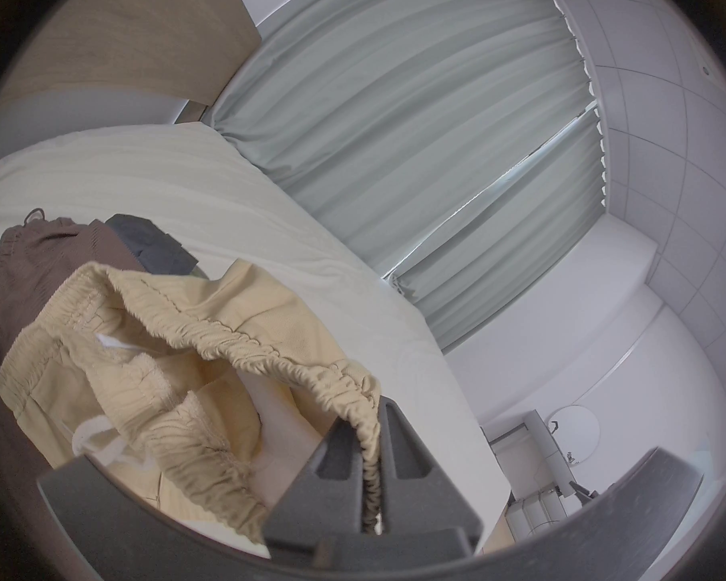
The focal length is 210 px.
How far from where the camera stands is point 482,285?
1.697 metres

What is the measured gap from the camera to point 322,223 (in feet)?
3.821

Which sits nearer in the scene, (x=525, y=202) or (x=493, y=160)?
(x=493, y=160)

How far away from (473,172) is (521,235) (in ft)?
2.492

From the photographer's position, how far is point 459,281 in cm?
163.7

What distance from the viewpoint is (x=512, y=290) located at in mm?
1814

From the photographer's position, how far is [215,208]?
42.7cm

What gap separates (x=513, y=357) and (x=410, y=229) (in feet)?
5.523

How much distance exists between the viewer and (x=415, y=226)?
1274 mm

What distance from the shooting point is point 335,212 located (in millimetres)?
1141

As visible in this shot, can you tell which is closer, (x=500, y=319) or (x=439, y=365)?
(x=439, y=365)

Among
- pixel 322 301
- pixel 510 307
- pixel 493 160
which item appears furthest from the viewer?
pixel 510 307

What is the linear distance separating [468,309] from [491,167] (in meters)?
1.242

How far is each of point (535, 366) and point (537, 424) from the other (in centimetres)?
59.3

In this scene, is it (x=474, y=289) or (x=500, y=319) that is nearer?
(x=474, y=289)

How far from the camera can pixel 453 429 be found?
66.5 cm

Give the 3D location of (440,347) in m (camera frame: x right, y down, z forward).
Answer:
(0.839, 0.618, 2.122)

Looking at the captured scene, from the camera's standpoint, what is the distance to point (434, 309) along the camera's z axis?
5.850ft

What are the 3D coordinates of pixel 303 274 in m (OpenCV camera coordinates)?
(-0.173, -0.046, 0.592)

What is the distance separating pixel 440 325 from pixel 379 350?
142.5 centimetres

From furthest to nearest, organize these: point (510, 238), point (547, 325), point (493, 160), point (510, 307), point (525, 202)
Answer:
point (510, 307)
point (547, 325)
point (510, 238)
point (525, 202)
point (493, 160)

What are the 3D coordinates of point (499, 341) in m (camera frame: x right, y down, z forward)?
(1.423, 0.529, 1.890)

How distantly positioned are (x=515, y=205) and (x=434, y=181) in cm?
71.3
